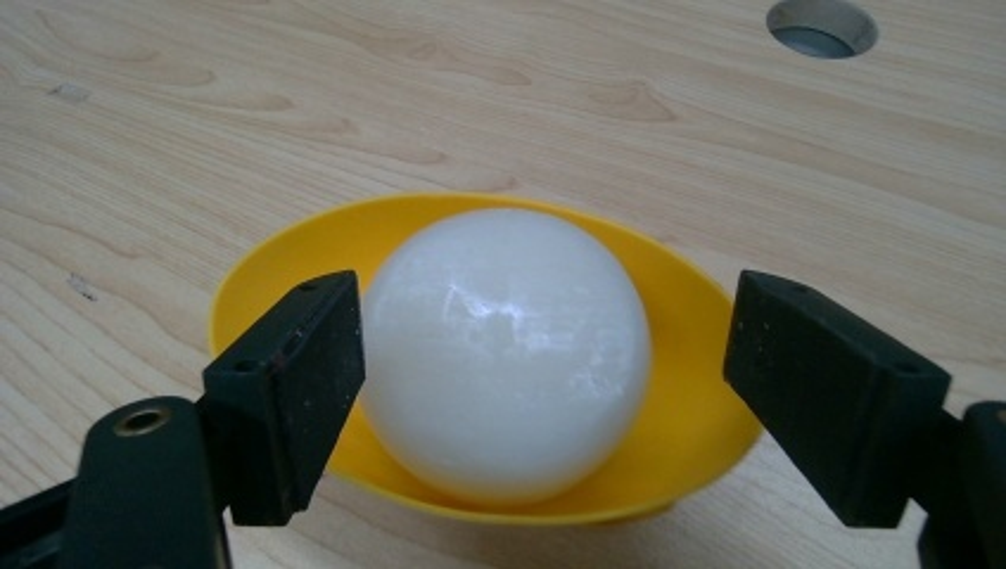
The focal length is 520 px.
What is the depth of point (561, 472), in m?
0.101
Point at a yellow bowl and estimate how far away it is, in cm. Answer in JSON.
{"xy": [696, 430], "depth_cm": 10.6}
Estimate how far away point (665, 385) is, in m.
0.126
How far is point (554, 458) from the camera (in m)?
0.099
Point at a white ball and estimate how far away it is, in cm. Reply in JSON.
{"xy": [508, 333], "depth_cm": 10.2}
